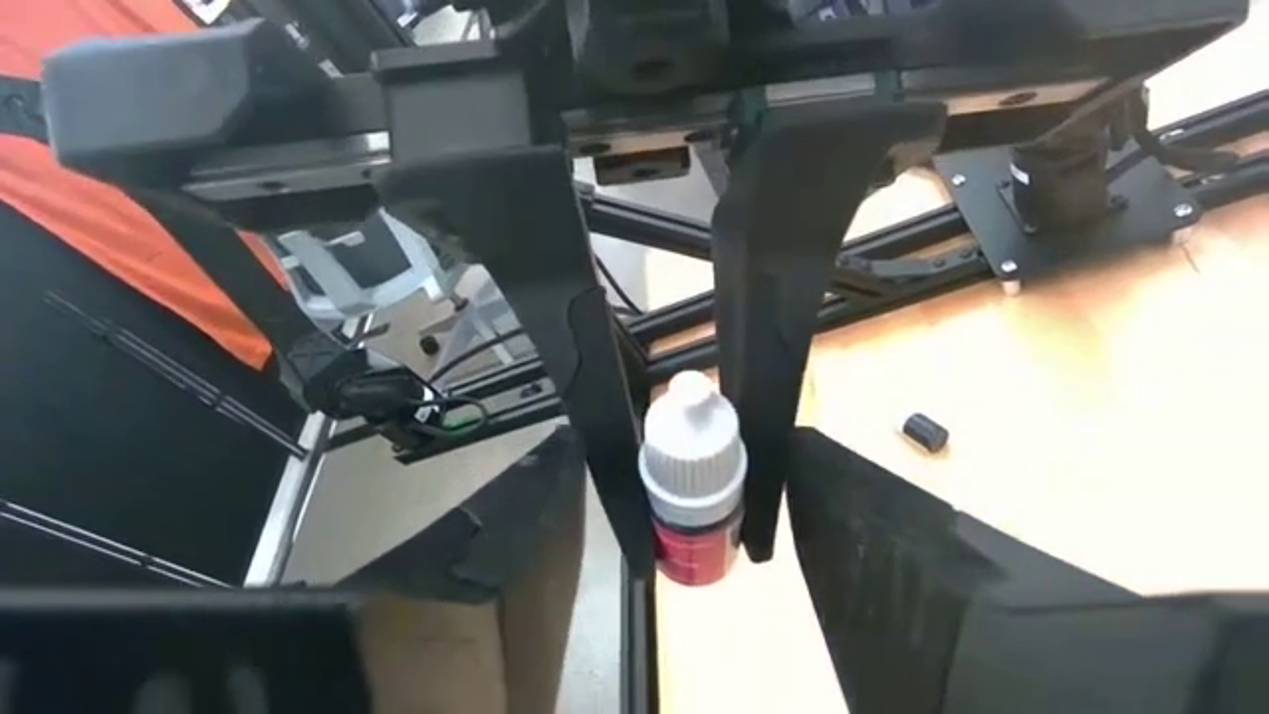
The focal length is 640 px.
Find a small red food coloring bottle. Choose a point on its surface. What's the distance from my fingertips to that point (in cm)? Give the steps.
Where the fingertips would meet: at (692, 462), depth ≈ 10.9 cm
Small red food coloring bottle: at (692, 508), depth ≈ 11.2 cm
Ahead = object depth - fingertip depth = 11.2 - 10.9 = 0.3 cm
Right of the fingertips ≈ 0.1 cm
Down from the fingertips ≈ 0.9 cm
Straight-line distance = sqrt(ahead^2 + right^2 + down^2) = sqrt(0.3^2 + 0.1^2 + 0.9^2) = 1.0 cm
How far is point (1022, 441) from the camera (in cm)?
40.7
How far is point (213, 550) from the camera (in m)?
1.87
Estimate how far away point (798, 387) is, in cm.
11.4
